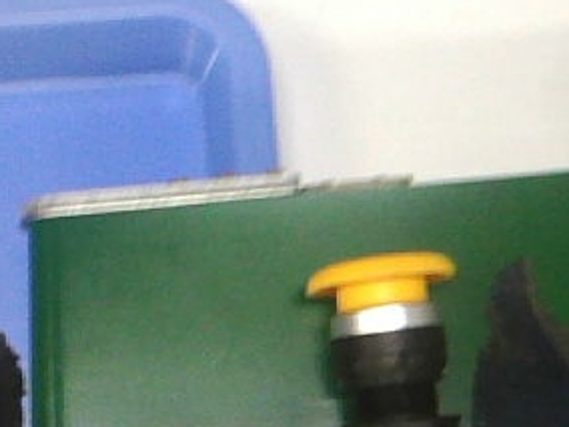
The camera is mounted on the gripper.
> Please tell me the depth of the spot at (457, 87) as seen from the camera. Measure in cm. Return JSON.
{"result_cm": 36.6}
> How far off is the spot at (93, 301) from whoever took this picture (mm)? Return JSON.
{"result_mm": 270}
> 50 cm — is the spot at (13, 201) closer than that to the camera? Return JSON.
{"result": true}
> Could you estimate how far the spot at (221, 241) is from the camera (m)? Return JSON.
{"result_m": 0.276}
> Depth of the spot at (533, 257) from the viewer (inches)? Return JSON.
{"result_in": 11.0}
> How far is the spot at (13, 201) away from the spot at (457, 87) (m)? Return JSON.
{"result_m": 0.167}
